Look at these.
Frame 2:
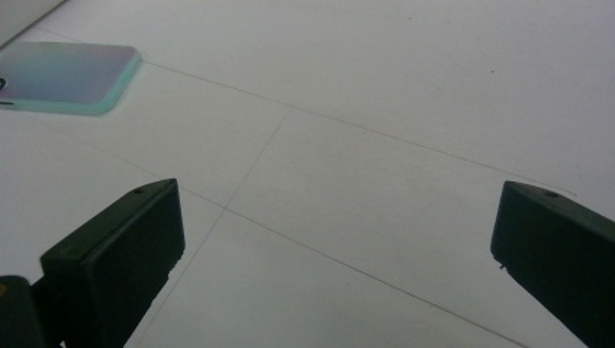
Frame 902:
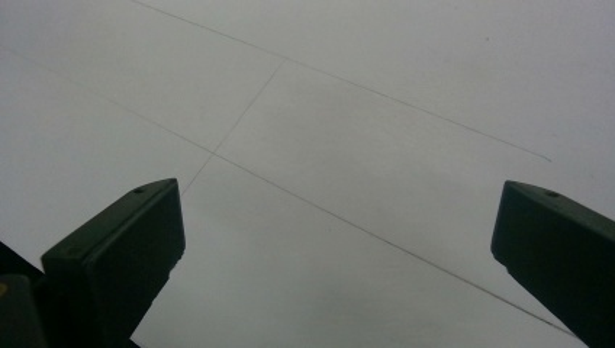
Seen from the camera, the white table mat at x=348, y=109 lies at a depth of 21.6 cm.
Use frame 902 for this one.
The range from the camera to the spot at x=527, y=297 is 16.1 cm.
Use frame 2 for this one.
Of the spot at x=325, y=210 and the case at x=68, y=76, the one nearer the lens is the spot at x=325, y=210.
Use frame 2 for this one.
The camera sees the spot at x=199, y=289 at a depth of 18.3 cm.
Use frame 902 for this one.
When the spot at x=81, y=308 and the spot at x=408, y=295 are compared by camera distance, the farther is the spot at x=408, y=295.
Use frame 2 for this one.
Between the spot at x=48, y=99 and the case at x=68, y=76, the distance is 2.8 cm.
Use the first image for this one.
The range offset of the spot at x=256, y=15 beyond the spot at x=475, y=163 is 10.7 cm.
